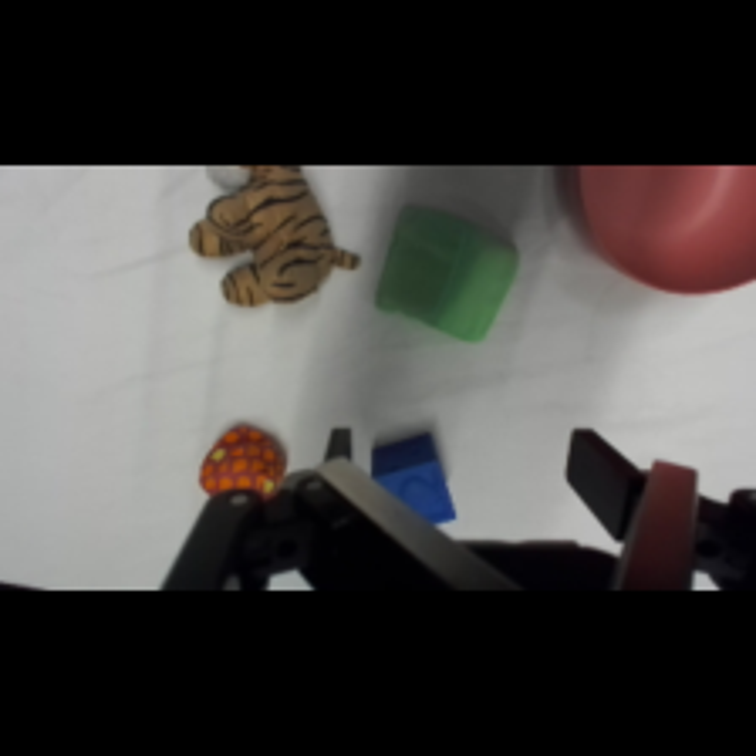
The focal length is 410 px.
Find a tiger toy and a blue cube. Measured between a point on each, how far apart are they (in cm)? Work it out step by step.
Tiger toy: at (271, 237), depth: about 26.7 cm
Blue cube: at (413, 477), depth: about 32.4 cm
Difference across the image: about 19.6 cm
Depth difference = 32.4 - 26.7 = 5.7 cm
Distance = sqrt(difference across the image^2 + depth difference^2) = sqrt(19.6^2 + 5.7^2) = 20.4 cm
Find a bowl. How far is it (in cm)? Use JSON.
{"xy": [666, 224], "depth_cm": 31.5}
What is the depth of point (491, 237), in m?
0.293
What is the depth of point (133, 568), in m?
0.405
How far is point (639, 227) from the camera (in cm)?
31.5
